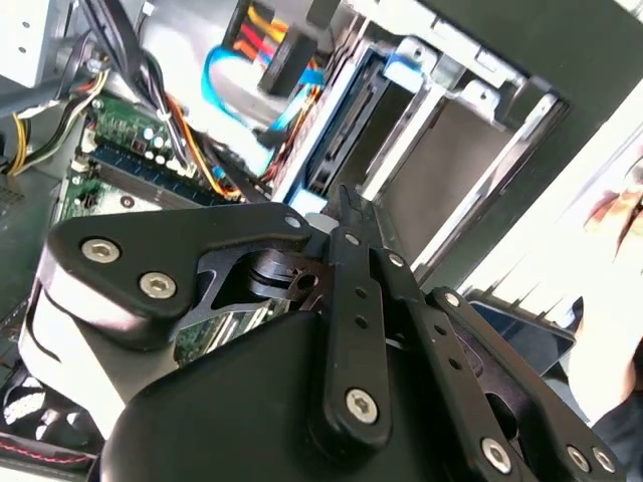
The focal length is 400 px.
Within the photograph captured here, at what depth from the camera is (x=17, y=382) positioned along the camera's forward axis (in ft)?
1.07

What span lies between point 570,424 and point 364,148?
13.9 cm

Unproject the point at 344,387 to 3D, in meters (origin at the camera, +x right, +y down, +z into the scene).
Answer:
(0.004, 0.025, 0.065)

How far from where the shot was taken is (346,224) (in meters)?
0.14

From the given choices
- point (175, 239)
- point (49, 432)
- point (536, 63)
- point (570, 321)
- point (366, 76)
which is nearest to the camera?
point (175, 239)

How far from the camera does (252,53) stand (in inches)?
6.25

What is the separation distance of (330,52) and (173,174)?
158mm

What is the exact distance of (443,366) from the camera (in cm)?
8.2

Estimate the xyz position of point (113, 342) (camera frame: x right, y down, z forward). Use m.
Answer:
(-0.036, 0.018, 0.069)

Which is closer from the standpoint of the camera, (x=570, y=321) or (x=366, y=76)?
(x=366, y=76)

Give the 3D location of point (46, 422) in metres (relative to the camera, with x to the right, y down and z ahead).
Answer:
(-0.221, 0.148, 0.318)

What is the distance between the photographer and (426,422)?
2.98 inches

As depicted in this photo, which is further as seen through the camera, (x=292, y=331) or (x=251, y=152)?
(x=251, y=152)

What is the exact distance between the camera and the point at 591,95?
16.0 centimetres

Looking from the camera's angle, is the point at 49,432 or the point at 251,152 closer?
the point at 251,152

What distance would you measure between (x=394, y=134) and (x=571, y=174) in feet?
0.87

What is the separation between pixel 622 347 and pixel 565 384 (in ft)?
0.87

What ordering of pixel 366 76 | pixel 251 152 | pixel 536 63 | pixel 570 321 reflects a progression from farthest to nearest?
1. pixel 570 321
2. pixel 251 152
3. pixel 366 76
4. pixel 536 63

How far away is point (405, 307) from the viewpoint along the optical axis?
10.0 centimetres

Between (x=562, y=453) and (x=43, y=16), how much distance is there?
21.3 cm

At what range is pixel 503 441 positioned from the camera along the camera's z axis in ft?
0.23

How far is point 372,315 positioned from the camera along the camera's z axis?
3.43 inches
